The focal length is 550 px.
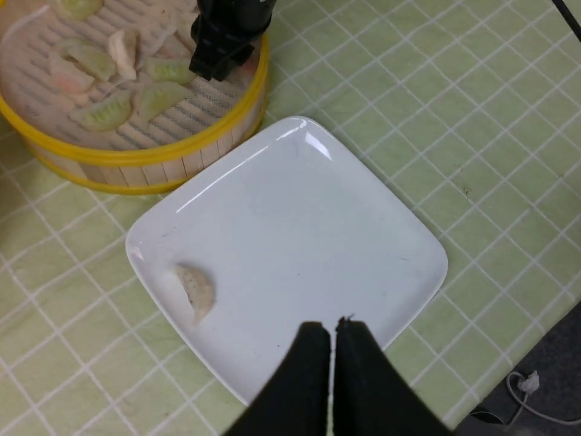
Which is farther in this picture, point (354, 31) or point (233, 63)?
point (354, 31)

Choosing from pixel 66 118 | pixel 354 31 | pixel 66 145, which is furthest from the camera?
pixel 354 31

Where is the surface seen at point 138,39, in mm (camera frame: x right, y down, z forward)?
(-153, -181, 570)

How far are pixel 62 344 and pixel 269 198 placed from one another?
22.3cm

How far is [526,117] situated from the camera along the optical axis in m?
0.602

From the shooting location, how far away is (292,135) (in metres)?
0.556

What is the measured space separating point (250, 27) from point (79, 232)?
0.243 metres

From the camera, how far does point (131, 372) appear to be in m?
0.472

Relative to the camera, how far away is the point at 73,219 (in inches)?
20.64

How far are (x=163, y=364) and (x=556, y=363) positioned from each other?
1106 mm

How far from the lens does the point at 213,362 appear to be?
465 mm

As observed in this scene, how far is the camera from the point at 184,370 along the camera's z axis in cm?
47.4

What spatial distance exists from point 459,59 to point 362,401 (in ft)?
2.019

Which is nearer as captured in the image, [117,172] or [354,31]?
[117,172]

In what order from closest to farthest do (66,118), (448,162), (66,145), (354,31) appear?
(66,145), (66,118), (448,162), (354,31)

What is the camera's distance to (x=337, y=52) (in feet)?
2.038

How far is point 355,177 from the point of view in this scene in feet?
1.791

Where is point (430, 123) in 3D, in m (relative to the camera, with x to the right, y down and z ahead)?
(0.153, -0.104, 0.592)

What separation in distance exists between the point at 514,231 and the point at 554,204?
57mm

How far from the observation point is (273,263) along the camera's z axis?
0.513 metres

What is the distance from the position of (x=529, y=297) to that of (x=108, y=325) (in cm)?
39.2

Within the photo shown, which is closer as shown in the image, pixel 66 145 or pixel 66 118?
pixel 66 145

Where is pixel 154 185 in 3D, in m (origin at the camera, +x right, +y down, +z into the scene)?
(-0.127, -0.030, 0.524)
